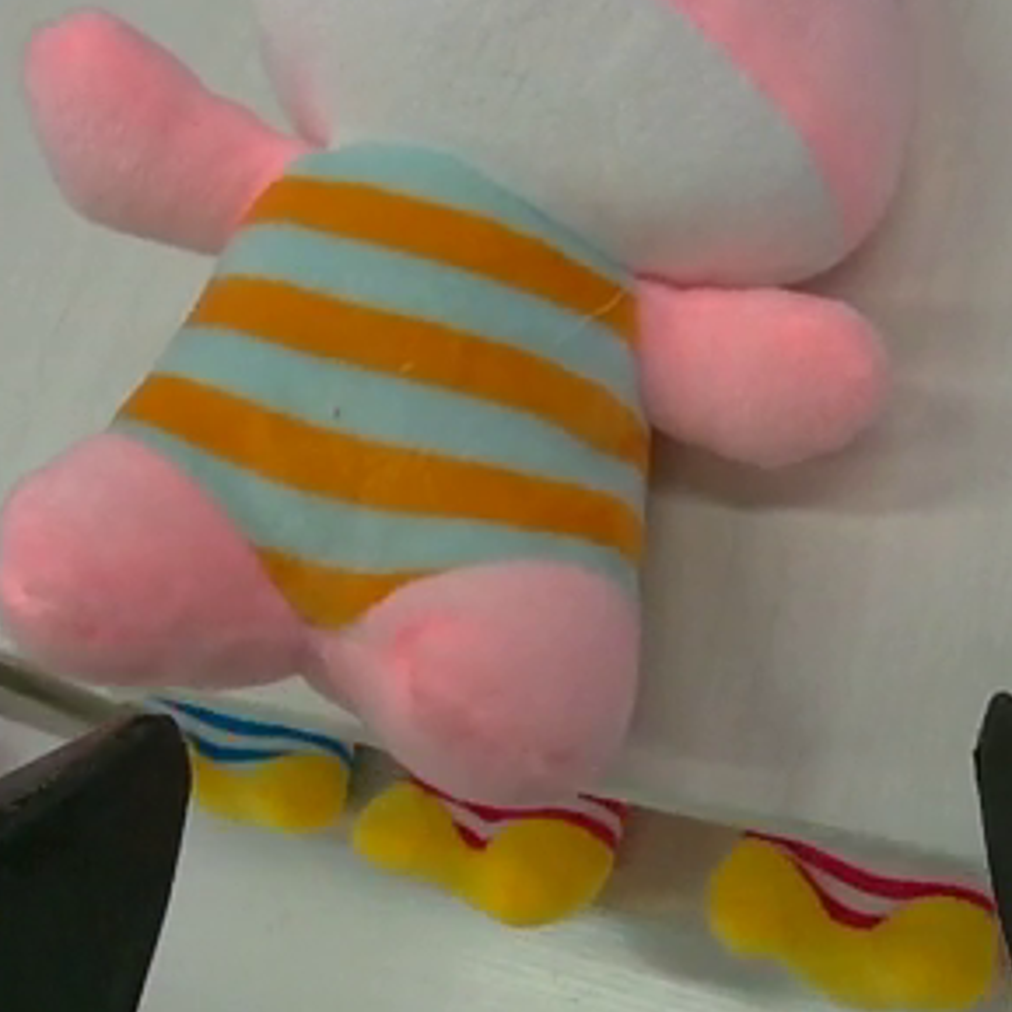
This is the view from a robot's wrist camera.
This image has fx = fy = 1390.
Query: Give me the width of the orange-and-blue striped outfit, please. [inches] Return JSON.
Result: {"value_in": 2.9}
